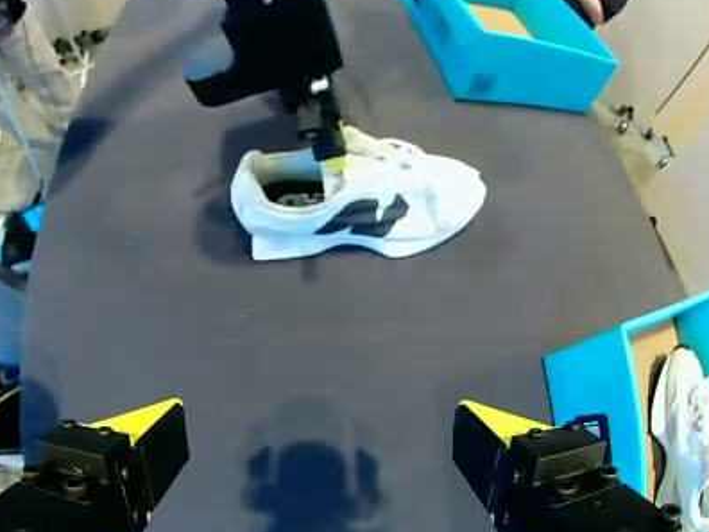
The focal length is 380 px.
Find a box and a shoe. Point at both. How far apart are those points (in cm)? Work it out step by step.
Box: pixel (505, 40), depth ≈ 41.6 cm
Shoe: pixel (407, 197), depth ≈ 37.3 cm
Offset across the image ≈ 30.6 cm
Depth offset = 41.6 − 37.3 = 4.3 cm
Total distance = √(offset across the image² + depth offset²) = √(30.6² + 4.3²) = 30.9 cm
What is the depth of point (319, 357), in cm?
38.4
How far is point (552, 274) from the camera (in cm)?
42.7
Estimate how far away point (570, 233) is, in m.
0.451
